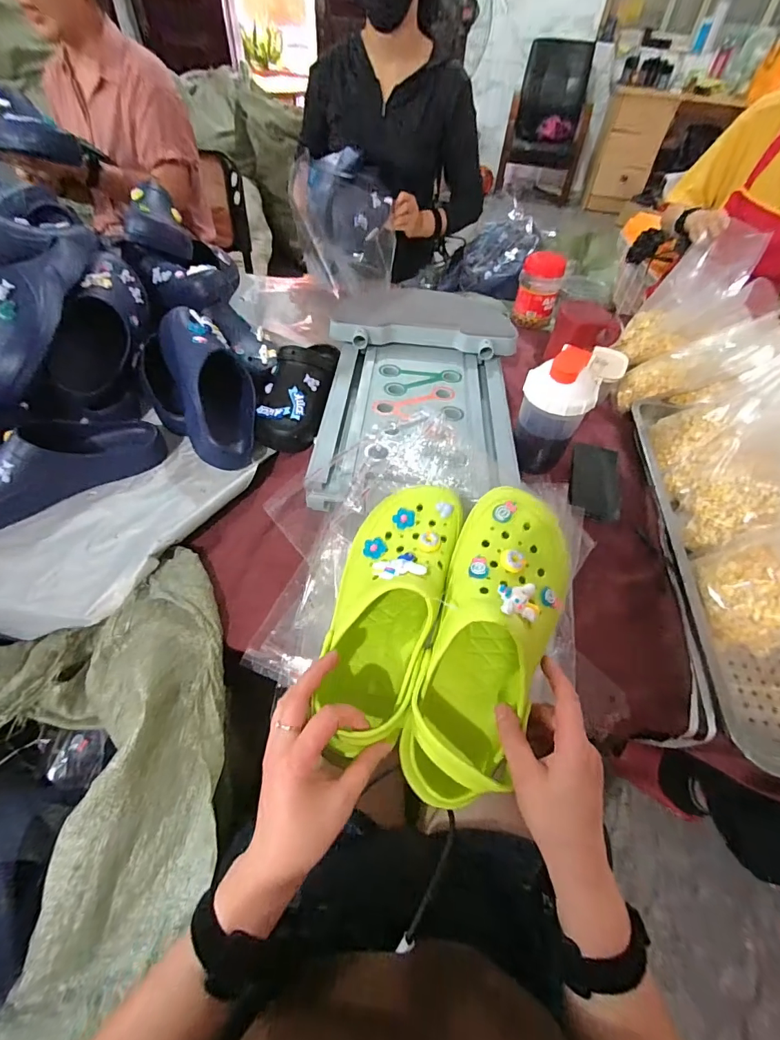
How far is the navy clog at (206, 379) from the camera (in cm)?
67.2
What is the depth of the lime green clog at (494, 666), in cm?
39.5
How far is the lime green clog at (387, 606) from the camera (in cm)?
43.6
